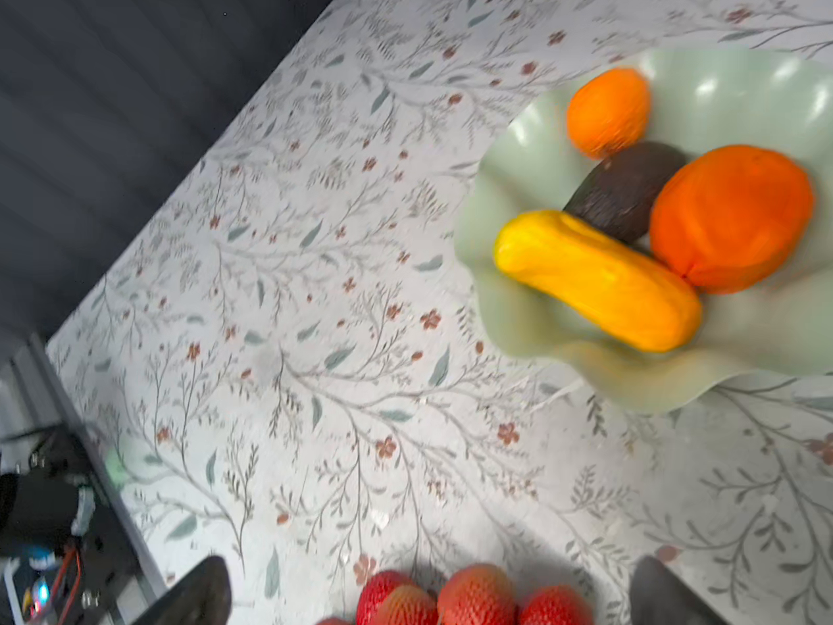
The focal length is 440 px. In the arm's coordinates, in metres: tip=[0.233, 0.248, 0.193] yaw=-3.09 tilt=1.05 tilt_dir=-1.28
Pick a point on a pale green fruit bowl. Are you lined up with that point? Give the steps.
Pale green fruit bowl: pixel (781, 93)
Where the gripper would land if it went straight down: (545, 596)
Gap right in the image ≈ 0.172 m
Gap up in the image ≈ 0.229 m
Image right, in the arm's axes = (cos(yaw), sin(yaw)) = (cos(-3.09), sin(-3.09)) = (-0.999, -0.052)
Image up, in the arm's axes = (-sin(yaw), cos(yaw)) = (0.052, -0.999)
Move = gap right × image right + gap up × image up = 0.172 × (-0.999, -0.052) + 0.229 × (0.052, -0.999) = (-0.160, -0.238) m
Target = tip + move = (0.233, 0.248) + (-0.160, -0.238) = (0.073, 0.010) m
Length of the move = √((-0.160)² + (-0.238)²) = 0.287 m
Lined up (within 0.02 m)? 0.287 ≥ 0.02, so no
